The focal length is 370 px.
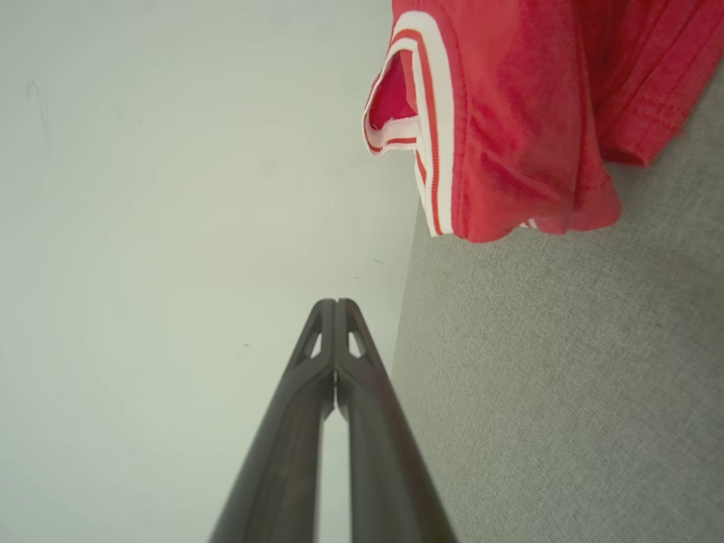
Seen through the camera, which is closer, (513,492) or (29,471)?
(513,492)

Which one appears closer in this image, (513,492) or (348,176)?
(513,492)

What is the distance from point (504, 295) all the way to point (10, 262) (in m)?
0.65

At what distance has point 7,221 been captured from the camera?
474 mm

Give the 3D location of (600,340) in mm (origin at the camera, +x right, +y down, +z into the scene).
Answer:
(99, 29, 157)

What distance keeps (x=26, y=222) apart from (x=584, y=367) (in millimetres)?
649

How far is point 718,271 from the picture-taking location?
0.11m

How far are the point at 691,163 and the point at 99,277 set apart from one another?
0.65 meters

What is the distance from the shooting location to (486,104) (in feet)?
0.39

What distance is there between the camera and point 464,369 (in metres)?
0.28

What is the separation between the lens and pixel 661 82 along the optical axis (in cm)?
11.3

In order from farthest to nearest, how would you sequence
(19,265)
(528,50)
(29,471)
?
(29,471) > (19,265) > (528,50)

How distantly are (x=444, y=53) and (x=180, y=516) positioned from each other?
94.8cm

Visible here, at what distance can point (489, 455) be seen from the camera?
0.25 meters

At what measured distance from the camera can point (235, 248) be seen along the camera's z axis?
1.893ft

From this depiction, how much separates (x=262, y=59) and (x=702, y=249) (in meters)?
0.51

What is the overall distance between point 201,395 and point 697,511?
0.67 meters

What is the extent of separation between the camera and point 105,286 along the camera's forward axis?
54.9 cm

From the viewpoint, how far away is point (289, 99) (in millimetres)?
502

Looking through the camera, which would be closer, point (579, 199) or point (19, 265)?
point (579, 199)

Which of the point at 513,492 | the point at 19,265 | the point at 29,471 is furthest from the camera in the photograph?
the point at 29,471

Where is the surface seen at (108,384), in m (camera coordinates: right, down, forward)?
(-0.431, 0.192, 0.612)

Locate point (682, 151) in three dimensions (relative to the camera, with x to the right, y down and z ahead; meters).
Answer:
(0.103, -0.039, 0.120)
